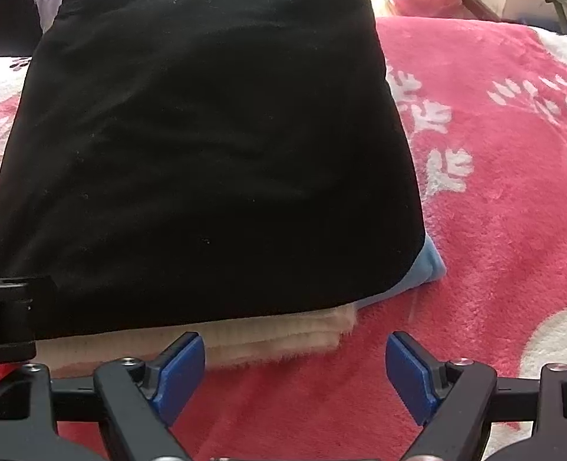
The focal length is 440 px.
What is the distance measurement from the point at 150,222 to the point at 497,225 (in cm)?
19.1

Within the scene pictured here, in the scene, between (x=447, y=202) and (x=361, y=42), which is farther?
(x=447, y=202)

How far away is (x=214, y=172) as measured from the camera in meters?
0.188

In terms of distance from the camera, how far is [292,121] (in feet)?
0.638

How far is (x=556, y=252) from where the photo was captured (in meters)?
0.227

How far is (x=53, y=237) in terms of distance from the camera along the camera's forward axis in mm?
189

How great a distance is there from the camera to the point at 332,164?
0.189 m

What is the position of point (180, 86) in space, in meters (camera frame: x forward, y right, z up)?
(0.204, -0.051, 0.071)

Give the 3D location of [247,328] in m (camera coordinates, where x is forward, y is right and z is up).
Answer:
(0.185, -0.016, -0.042)

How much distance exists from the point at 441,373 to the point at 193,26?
0.212 metres

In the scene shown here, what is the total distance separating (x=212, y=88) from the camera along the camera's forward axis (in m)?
0.202

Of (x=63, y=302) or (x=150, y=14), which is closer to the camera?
(x=63, y=302)

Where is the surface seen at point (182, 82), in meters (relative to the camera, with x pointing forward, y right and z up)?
(0.205, -0.050, 0.073)

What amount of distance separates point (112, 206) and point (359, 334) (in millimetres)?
132

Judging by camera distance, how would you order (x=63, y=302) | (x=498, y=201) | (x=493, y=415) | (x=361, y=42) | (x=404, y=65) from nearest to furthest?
(x=493, y=415) < (x=63, y=302) < (x=361, y=42) < (x=498, y=201) < (x=404, y=65)

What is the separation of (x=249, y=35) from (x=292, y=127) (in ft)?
0.199

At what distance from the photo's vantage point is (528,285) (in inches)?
8.54

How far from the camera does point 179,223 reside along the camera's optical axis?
18.1 cm

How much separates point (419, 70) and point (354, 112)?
0.168m

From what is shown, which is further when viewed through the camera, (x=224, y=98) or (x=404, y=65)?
(x=404, y=65)

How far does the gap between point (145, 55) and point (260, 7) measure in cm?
6.9

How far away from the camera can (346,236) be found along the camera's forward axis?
0.185 m

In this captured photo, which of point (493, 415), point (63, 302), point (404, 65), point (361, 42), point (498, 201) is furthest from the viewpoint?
point (404, 65)
